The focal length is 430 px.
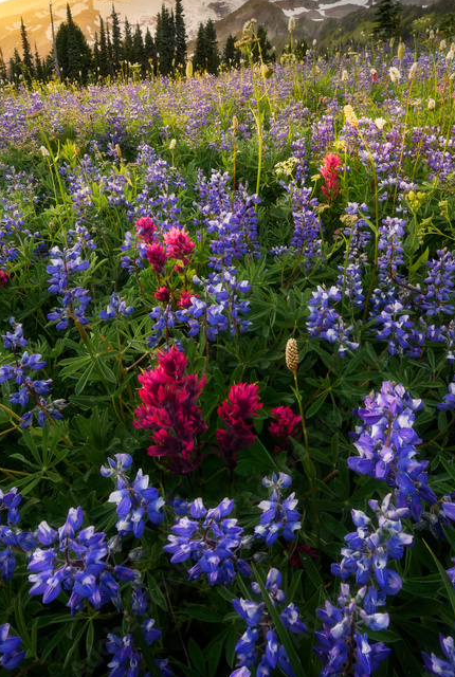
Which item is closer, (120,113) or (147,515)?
(147,515)

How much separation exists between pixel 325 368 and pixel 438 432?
2.16 ft

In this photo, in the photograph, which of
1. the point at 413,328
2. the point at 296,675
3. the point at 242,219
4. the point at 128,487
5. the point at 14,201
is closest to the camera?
the point at 296,675

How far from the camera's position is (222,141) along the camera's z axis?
5.07 meters

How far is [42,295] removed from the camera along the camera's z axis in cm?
316

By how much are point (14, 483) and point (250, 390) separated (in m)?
1.24

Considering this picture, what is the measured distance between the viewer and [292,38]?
6854mm

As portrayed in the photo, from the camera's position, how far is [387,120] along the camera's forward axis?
482 cm

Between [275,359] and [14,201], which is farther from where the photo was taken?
[14,201]

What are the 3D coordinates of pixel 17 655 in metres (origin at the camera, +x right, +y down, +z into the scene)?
(-0.66, 0.97, 1.51)

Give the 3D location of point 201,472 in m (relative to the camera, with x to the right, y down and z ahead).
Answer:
(-0.12, 0.58, 2.05)

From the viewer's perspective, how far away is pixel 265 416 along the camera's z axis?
207cm

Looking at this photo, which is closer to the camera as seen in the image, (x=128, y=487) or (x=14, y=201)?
(x=128, y=487)

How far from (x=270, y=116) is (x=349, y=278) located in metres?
4.06

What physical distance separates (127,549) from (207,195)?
250cm

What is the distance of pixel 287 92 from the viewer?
7112 mm

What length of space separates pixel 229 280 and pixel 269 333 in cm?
46

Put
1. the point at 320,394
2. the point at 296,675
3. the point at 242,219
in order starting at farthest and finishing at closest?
the point at 242,219 → the point at 320,394 → the point at 296,675

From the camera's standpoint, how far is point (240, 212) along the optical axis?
304 centimetres

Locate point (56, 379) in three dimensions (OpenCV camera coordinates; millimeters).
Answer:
(-1026, 221, 2630)

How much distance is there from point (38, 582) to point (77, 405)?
1206 mm

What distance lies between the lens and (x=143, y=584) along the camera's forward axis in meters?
1.65

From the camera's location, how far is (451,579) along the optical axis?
1.10 meters
